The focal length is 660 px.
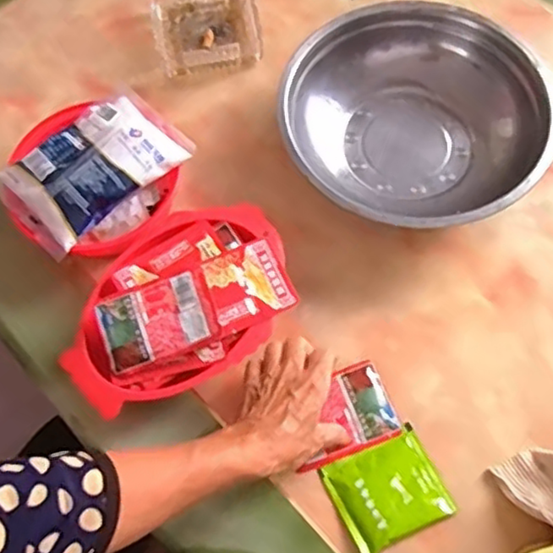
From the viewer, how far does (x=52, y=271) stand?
25.80 inches

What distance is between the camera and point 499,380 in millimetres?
583

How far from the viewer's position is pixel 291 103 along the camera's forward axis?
0.652 meters

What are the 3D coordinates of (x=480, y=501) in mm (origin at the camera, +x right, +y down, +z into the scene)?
(169, 186, 556)

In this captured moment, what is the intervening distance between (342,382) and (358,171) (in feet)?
0.730

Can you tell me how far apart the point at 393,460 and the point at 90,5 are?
0.631 m

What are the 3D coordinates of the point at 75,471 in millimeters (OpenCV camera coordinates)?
(-114, 110, 375)

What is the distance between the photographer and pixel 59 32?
774 millimetres

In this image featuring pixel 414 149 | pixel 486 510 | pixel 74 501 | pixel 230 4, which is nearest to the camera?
pixel 74 501

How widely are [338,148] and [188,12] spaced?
0.867 ft

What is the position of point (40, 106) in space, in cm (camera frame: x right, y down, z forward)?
(-27.1, -19.5, 73.7)

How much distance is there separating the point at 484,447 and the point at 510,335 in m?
0.105

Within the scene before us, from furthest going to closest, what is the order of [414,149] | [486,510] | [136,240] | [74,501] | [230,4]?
[230,4] → [414,149] → [136,240] → [486,510] → [74,501]

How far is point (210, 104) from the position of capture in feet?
2.386

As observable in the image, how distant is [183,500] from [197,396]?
0.572ft

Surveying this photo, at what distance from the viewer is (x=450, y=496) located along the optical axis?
1.795ft

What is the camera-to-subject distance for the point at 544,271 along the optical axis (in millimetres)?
631

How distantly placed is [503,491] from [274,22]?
1.820 feet

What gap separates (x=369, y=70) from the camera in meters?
0.687

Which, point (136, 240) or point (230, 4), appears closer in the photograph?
point (136, 240)

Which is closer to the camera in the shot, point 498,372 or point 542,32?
point 498,372

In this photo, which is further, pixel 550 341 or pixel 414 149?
pixel 414 149

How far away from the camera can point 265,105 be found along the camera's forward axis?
73.3 centimetres
